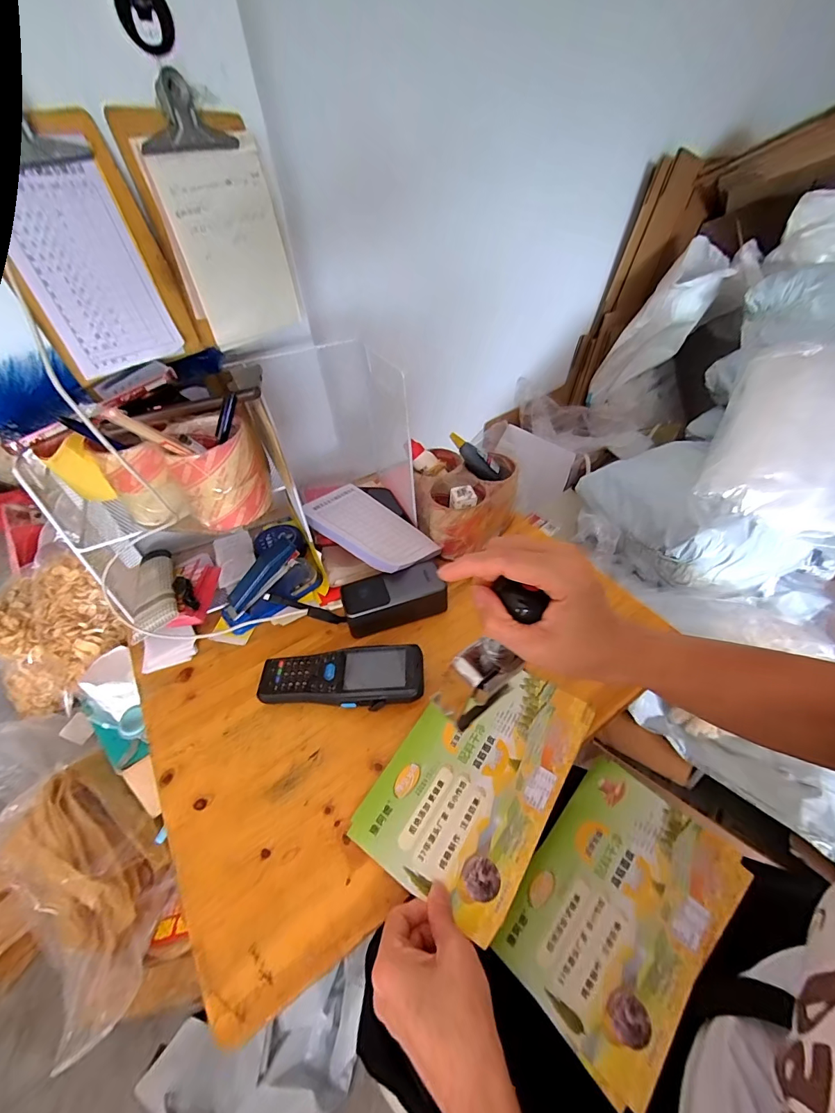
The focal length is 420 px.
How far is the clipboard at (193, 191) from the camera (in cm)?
48.6
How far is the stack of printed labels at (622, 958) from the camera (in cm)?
38.6
